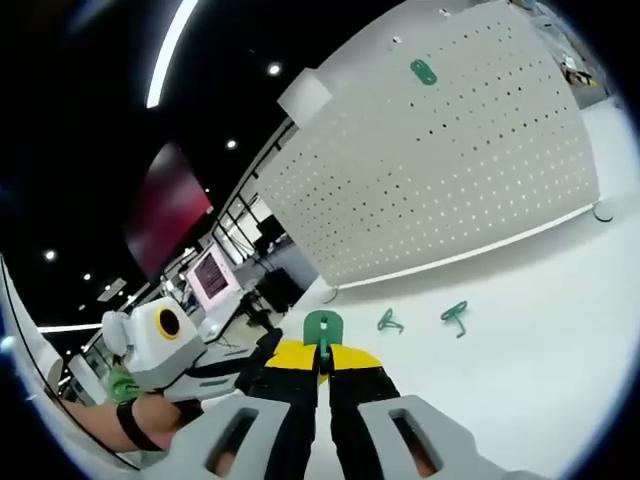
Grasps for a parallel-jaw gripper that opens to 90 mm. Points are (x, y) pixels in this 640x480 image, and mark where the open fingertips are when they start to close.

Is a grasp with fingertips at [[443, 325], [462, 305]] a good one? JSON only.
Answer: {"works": false, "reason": "slips"}

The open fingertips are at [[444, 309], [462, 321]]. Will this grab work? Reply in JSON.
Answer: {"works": true}

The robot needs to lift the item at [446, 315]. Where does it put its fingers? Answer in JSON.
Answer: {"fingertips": [[453, 304], [459, 324]]}

